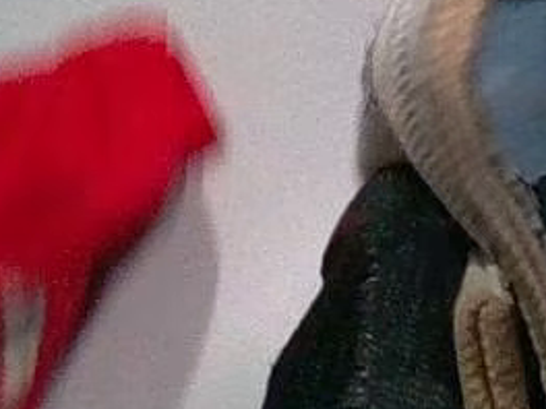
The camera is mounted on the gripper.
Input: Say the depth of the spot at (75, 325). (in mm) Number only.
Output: 401
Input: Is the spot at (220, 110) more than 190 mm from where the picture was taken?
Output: yes
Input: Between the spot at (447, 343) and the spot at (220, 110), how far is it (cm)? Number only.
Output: 40.3
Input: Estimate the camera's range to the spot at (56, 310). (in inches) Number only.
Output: 13.8
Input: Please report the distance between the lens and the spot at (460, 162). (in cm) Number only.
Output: 6.7
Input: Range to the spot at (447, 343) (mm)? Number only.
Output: 63
